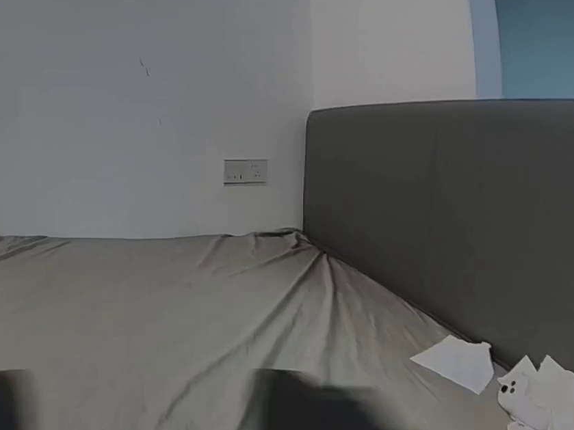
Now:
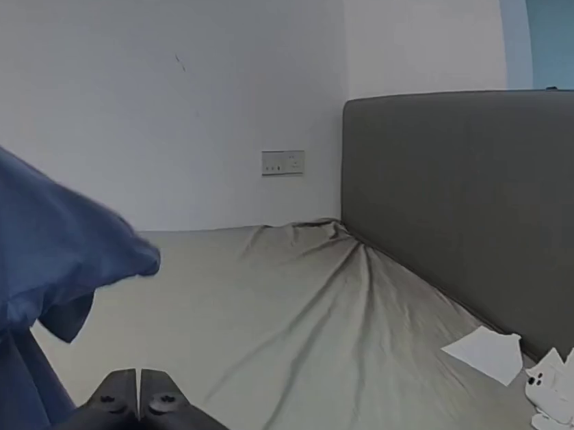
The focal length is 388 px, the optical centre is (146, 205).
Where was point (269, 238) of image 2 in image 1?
[230, 247]
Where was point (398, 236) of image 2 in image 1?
[362, 246]
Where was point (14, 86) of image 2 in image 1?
out of view
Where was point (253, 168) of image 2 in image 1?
[215, 176]
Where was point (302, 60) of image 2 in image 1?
[267, 69]
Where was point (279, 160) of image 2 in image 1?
[241, 169]
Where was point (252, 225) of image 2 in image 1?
[212, 234]
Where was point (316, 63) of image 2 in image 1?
[282, 73]
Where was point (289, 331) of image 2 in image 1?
[252, 341]
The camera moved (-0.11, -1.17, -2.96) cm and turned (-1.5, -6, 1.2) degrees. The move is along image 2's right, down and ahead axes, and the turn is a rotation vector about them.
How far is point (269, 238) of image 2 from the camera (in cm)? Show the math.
Same point in image 1: (230, 247)
Lens distortion: small
Without the rotation = (230, 247) rotated by (1.5, 6, -1.2) degrees = (274, 236)
Parallax in x = 274 − 269 = 5 px, too small to triangulate
Estimated depth ≈ 135.3 cm
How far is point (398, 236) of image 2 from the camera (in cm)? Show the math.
Same point in image 1: (362, 246)
Lens distortion: too large to triangulate
Estimated depth ≈ 100.5 cm
